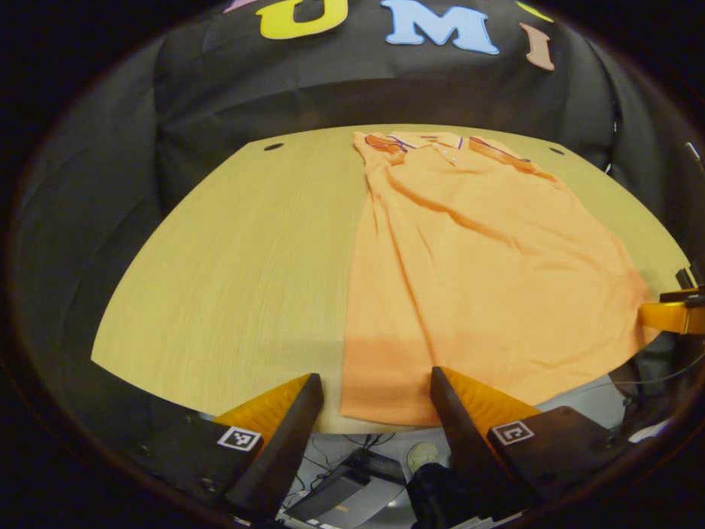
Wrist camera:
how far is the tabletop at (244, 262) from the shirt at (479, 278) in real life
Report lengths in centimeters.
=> 26 cm
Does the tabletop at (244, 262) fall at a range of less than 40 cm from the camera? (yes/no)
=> yes
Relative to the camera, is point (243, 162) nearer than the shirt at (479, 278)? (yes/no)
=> no
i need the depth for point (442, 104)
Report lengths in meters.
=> 0.59 m
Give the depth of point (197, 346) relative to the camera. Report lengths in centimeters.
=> 19 cm
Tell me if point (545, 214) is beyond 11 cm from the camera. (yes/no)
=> yes
